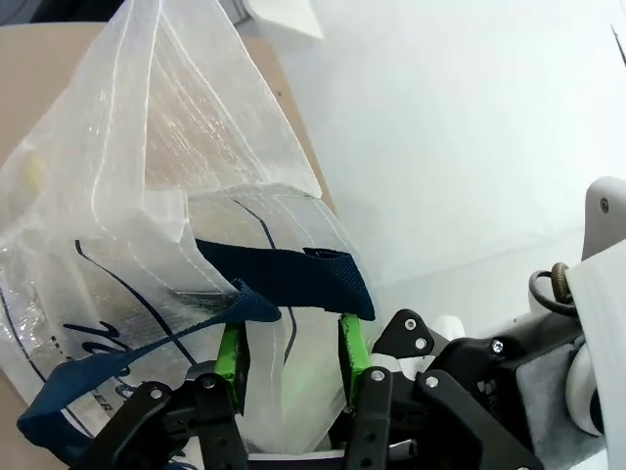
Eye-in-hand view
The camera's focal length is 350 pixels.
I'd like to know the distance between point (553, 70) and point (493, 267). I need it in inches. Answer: 28.7
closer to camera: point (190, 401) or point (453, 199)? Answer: point (190, 401)
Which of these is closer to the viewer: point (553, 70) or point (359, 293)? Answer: point (359, 293)
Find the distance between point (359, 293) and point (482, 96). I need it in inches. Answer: 42.3
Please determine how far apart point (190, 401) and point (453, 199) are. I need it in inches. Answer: 46.4
